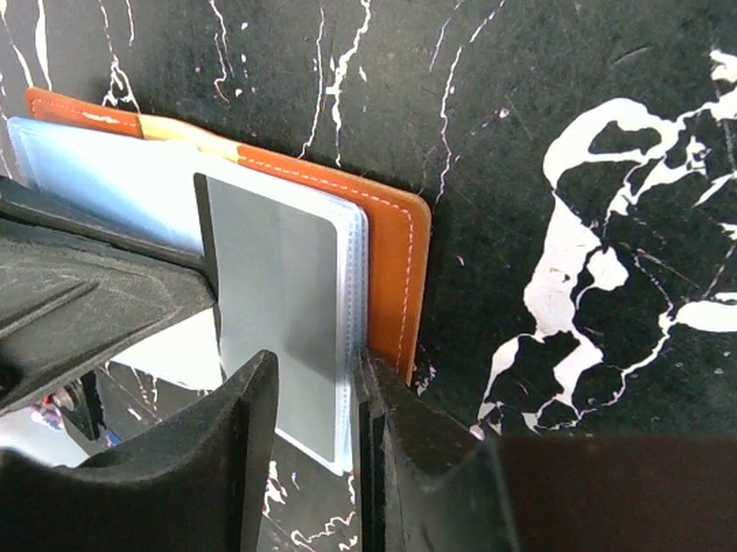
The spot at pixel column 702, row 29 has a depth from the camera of 3.3 inches.
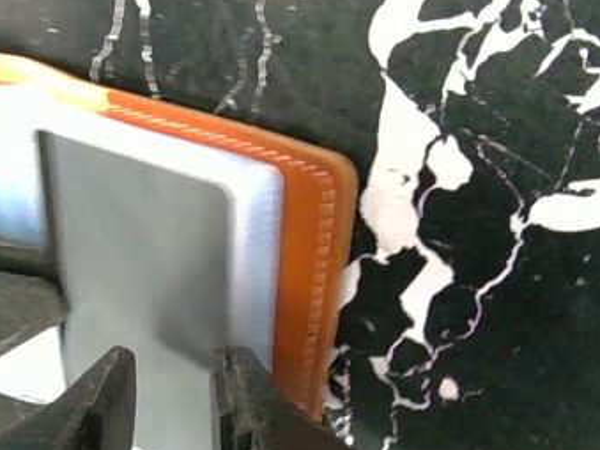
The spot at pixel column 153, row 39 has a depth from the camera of 5.5 inches.
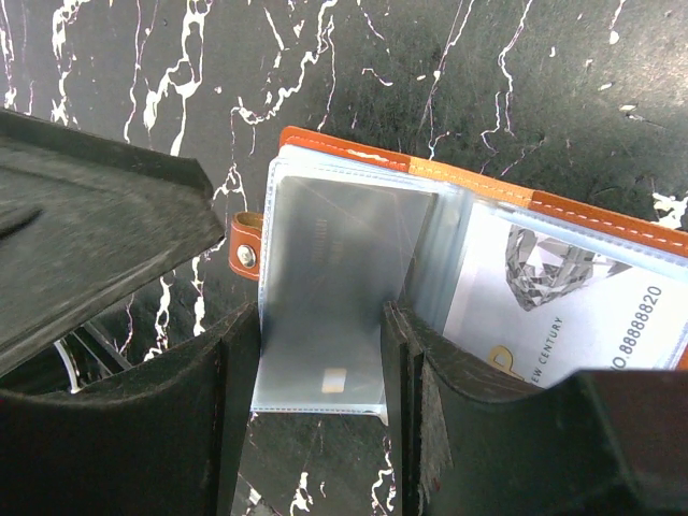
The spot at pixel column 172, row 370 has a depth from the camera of 3.3 inches.
